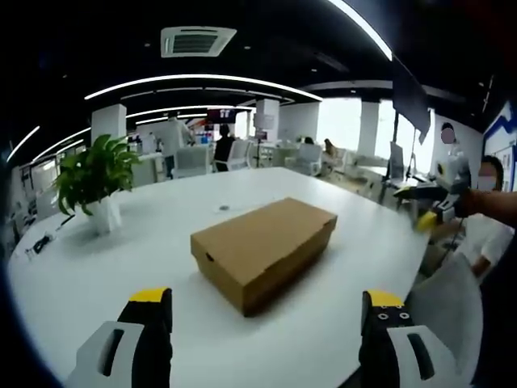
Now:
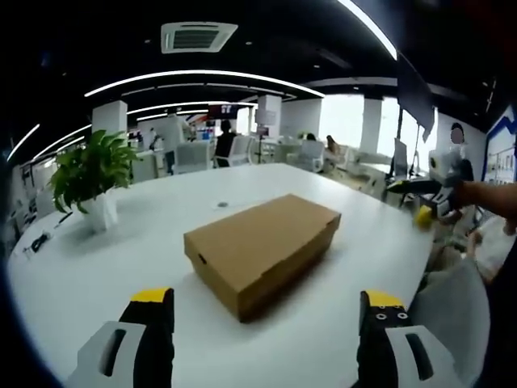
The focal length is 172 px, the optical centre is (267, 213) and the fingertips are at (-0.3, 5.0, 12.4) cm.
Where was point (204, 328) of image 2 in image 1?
[210, 323]
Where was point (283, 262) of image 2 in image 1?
[283, 259]
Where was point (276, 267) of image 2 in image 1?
[277, 264]
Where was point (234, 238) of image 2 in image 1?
[238, 238]
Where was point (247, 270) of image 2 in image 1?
[251, 265]
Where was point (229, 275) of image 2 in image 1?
[235, 270]
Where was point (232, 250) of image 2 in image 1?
[236, 249]
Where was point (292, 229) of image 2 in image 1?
[291, 229]
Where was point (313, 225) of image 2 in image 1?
[311, 226]
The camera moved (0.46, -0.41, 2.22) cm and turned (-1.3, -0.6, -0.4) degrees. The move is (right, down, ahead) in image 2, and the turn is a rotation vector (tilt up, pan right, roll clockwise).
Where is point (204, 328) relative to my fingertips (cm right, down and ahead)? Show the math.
Same point in image 1: (210, 323)
Lens distortion: too large to triangulate
Estimated depth ~ 20.7 cm
Right of the camera ~ -9.6 cm
Down from the camera ~ 17.7 cm
From the fingertips = (right, down, depth) - fingertips = (-9.6, 17.7, 20.7) - (-0.3, 5.0, 12.4) = (-9.3, 12.7, 8.3) cm
Between the fingers? no
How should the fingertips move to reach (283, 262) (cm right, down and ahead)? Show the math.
Same point in image 1: (283, 259)
Lens distortion: small
With the camera's turn undone = (283, 259) rotated by (1.3, 0.6, 0.4) degrees = (284, 255)
Parallax in y = 255 - 262 = -7 px, too small to triangulate
Estimated depth ~ 23.8 cm
Right of the camera ~ 2.2 cm
Down from the camera ~ 7.0 cm
From the fingertips = (right, down, depth) - fingertips = (2.2, 7.0, 23.8) - (-0.3, 5.0, 12.4) = (2.5, 2.0, 11.4) cm
Between the fingers? no
